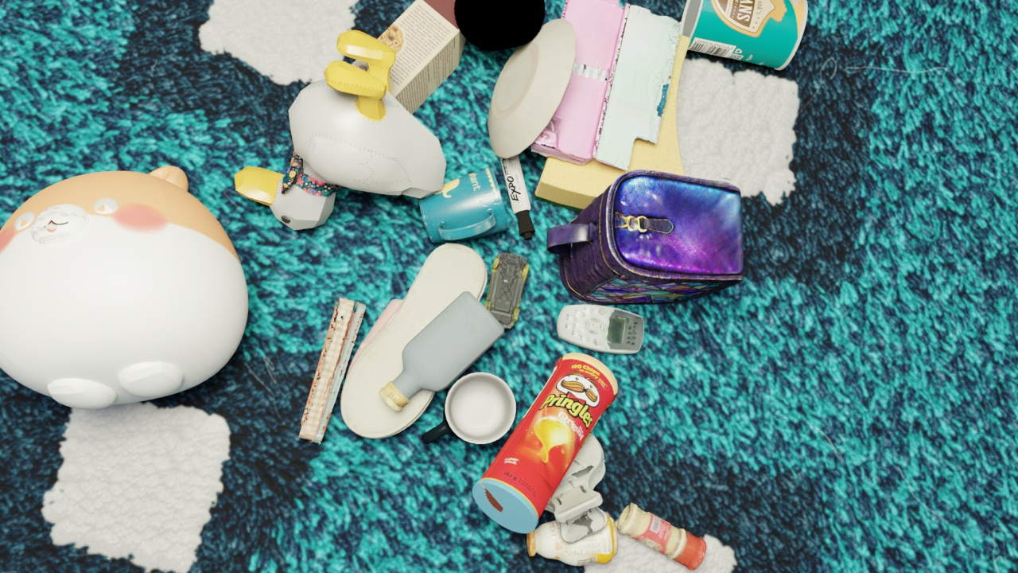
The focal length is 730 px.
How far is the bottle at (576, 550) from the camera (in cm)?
89.9
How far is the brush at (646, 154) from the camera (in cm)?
99.1
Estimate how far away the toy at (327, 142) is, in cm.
88.3
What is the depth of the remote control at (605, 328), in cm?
96.4
